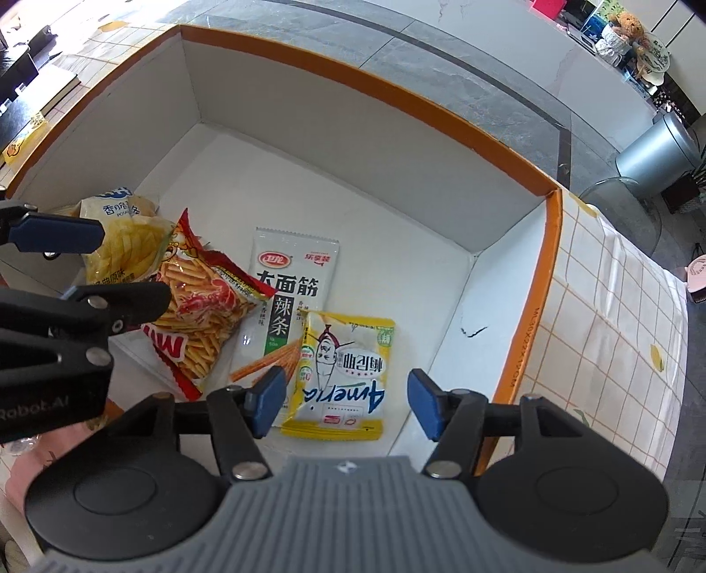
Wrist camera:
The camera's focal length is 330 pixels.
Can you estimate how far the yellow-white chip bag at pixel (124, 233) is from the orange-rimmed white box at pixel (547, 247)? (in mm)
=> 233 millimetres
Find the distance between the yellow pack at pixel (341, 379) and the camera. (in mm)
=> 196 millimetres
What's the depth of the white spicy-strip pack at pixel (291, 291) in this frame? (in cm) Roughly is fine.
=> 22 centimetres
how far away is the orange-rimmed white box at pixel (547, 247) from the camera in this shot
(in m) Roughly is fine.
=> 0.14 metres
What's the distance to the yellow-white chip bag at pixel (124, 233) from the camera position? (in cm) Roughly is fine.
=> 16 centimetres
